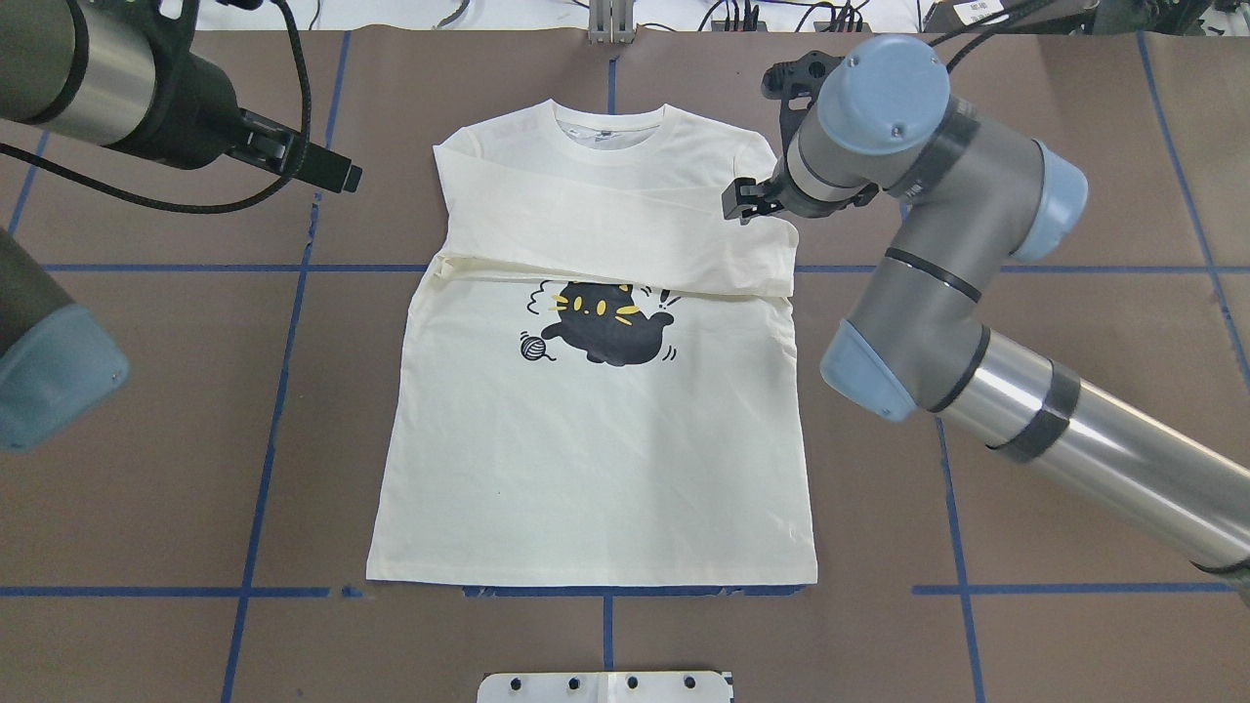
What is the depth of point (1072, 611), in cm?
75.9
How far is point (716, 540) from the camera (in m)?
0.78
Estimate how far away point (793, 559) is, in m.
0.76
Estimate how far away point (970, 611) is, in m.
0.76
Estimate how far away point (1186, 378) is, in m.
0.86
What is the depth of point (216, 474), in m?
0.80
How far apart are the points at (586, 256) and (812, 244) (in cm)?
30.1
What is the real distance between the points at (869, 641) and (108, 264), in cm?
104.5
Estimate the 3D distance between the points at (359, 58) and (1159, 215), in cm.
115.8
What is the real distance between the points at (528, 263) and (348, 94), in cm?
38.9
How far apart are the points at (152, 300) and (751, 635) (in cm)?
84.2
